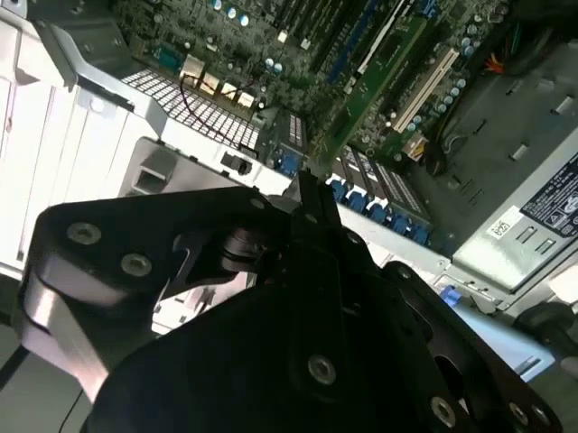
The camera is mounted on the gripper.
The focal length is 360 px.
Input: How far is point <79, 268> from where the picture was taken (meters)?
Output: 0.07
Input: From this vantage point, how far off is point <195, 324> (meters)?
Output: 0.07
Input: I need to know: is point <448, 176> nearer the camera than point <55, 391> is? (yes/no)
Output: Yes.
